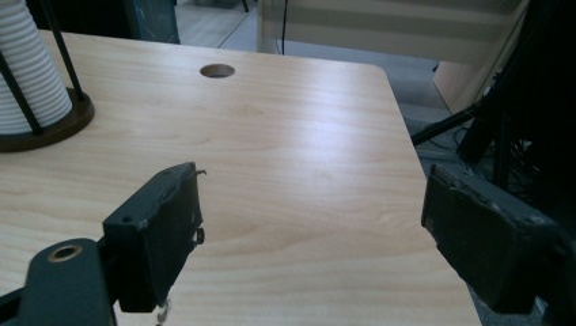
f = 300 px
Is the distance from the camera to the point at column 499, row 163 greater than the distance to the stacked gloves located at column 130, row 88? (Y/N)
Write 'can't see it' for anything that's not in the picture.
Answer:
can't see it
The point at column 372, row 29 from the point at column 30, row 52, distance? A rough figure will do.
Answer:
1474 mm or so.
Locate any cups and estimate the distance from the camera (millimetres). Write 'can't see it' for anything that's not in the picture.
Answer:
column 27, row 75, 250 mm
